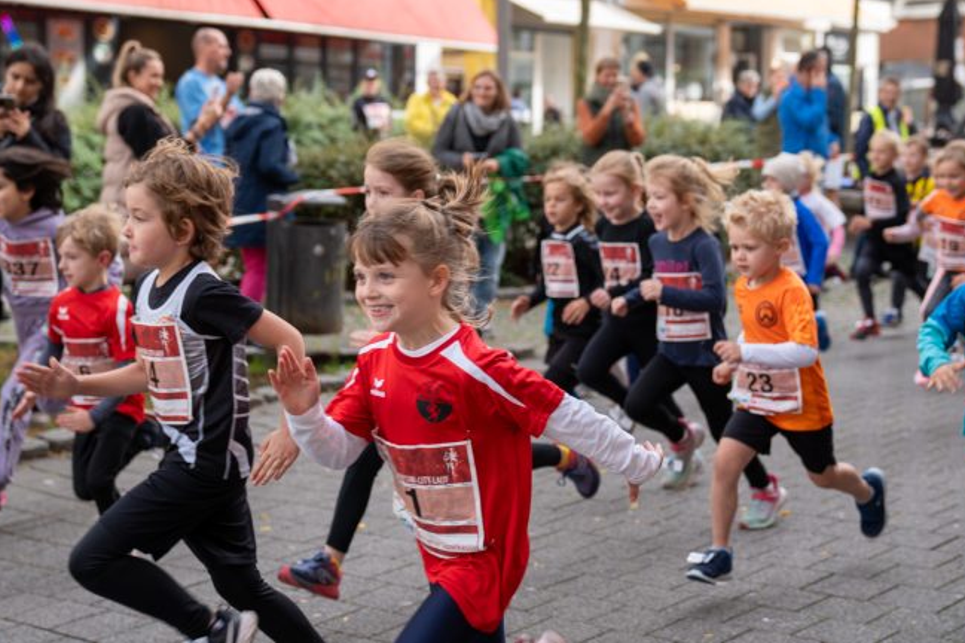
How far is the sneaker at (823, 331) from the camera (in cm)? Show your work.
Edge pixels: (819, 310), (824, 352)
True size across the line of sight ≈ 28.9 cm
Apparent size = √((824 - 819)² + (352 - 310)²) = 42 px
Focal length ≈ 1490 px
Depth = focal length × true size / apparent size = 1490 × 28.9 / 42 = 1025.3 cm
